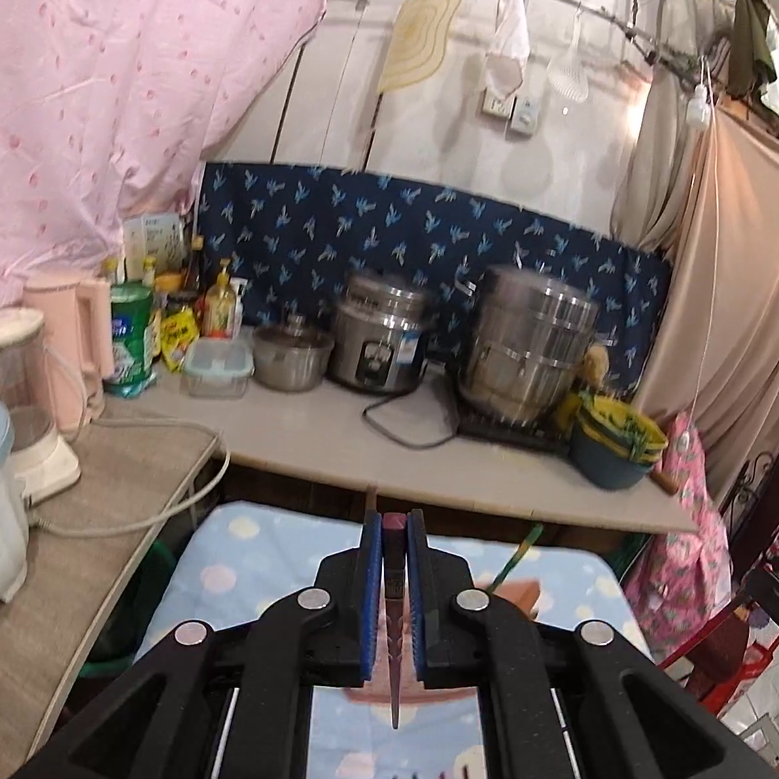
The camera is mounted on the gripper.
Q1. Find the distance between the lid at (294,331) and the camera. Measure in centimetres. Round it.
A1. 86 cm

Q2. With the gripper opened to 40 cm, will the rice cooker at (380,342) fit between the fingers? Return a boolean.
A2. True

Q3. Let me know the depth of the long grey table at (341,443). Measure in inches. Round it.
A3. 29 in

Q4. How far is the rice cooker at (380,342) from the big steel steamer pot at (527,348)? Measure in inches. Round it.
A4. 12 in

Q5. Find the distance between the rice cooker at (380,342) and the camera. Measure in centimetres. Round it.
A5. 87 cm

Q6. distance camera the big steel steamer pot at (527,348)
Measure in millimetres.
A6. 788 mm

